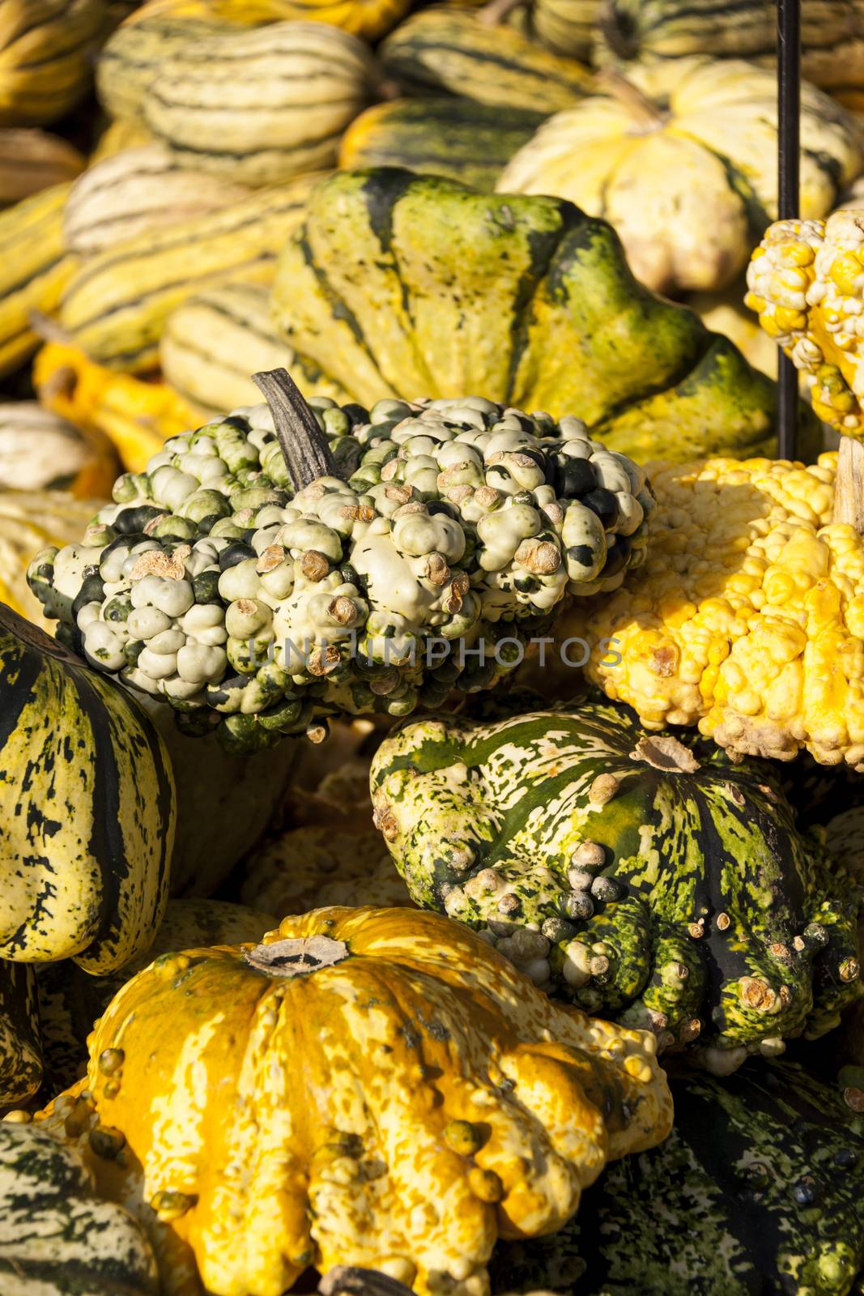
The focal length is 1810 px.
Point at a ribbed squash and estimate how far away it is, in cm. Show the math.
Pixel: (511, 317)
Edges: (293, 240), (814, 423)
Apparent span = sqrt((814 - 293)^2 + (423 - 240)^2) = 552 px
Physical span ≈ 20.5 cm
Depth = focal length * physical span / apparent span = 1810 * 20.5 / 552 = 67.2 cm
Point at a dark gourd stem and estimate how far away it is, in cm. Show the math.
Pixel: (295, 429)
Edges: (270, 369), (317, 477)
Apparent span = sqrt((317 - 270)^2 + (477 - 369)^2) = 118 px
Physical span ≈ 3.6 cm
Depth = focal length * physical span / apparent span = 1810 * 3.6 / 118 = 55.2 cm
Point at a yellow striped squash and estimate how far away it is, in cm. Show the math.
Pixel: (248, 94)
Edges: (100, 83), (367, 101)
Apparent span = sqrt((367 - 100)^2 + (101 - 83)^2) = 268 px
Physical span ≈ 13.9 cm
Depth = focal length * physical span / apparent span = 1810 * 13.9 / 268 = 93.9 cm
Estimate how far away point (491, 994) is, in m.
0.484
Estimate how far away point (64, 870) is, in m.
0.511
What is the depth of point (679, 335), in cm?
66.7
